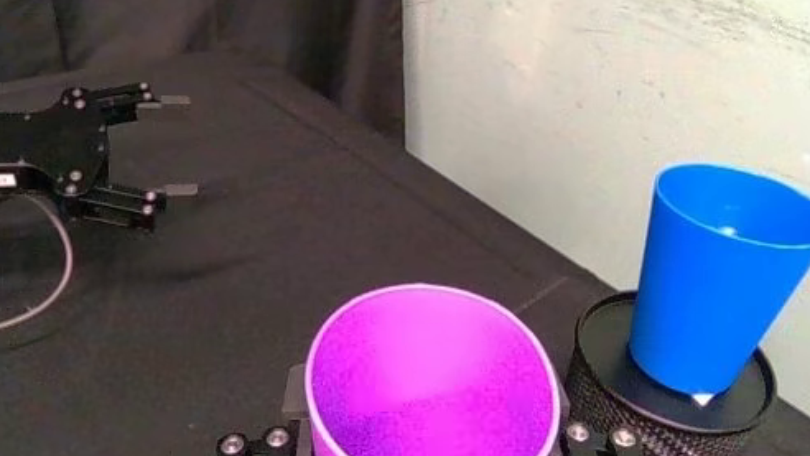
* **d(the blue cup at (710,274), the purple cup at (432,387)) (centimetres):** 12.7
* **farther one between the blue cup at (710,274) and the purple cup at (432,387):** blue cup
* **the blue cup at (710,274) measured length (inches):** 3.7
